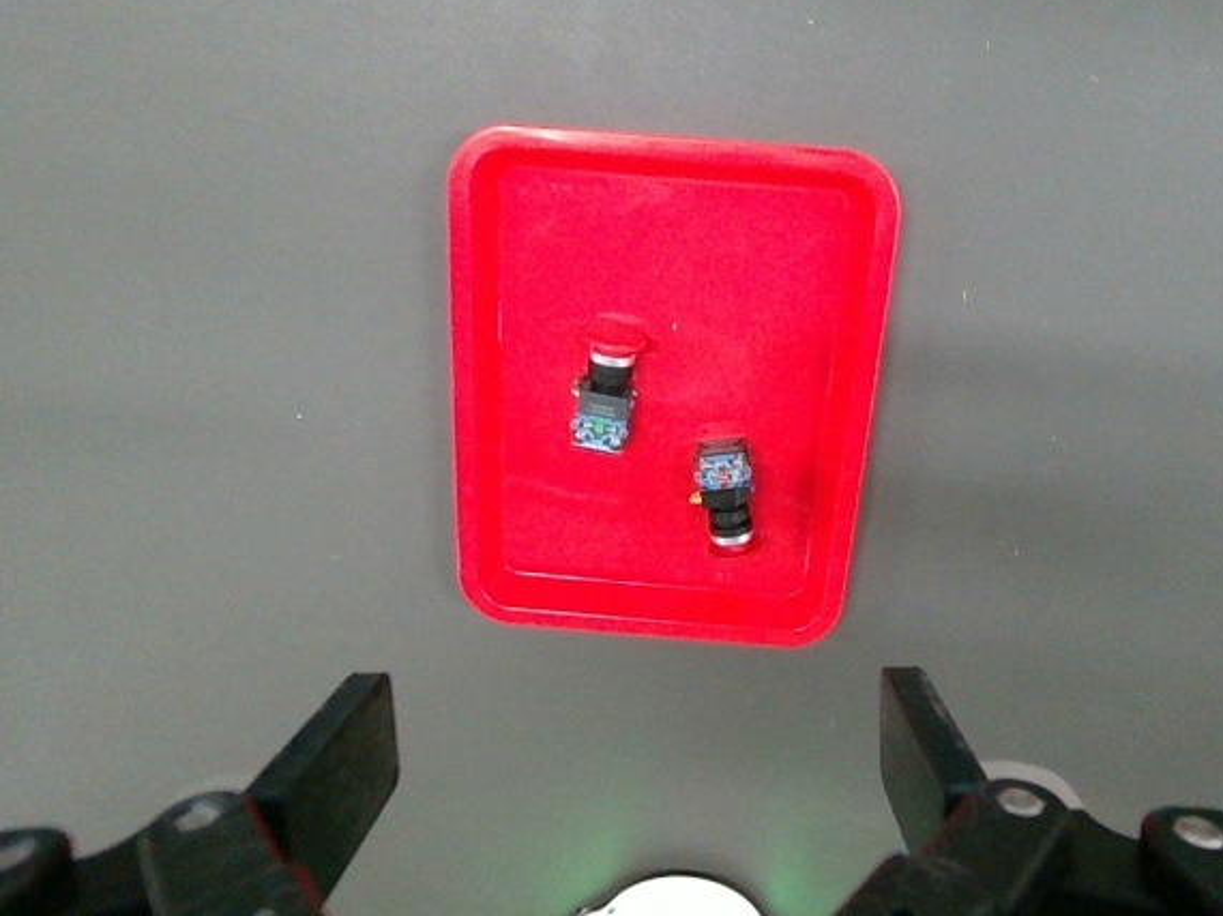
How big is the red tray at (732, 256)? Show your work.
True size ~ 32.9 cm
Opposite edges: (643, 630), (678, 138)
Apparent size = sqrt((678 - 643)**2 + (630 - 138)**2) = 493 px
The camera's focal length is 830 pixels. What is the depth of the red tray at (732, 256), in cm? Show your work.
Depth = focal length * true size / apparent size = 830 * 32.9 / 493 = 55.4 cm
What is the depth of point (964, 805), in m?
0.108
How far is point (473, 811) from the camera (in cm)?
67.0
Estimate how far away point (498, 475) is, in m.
0.570
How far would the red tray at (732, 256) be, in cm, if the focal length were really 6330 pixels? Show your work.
Depth = focal length * true size / apparent size = 6330 * 32.9 / 493 = 422.4 cm
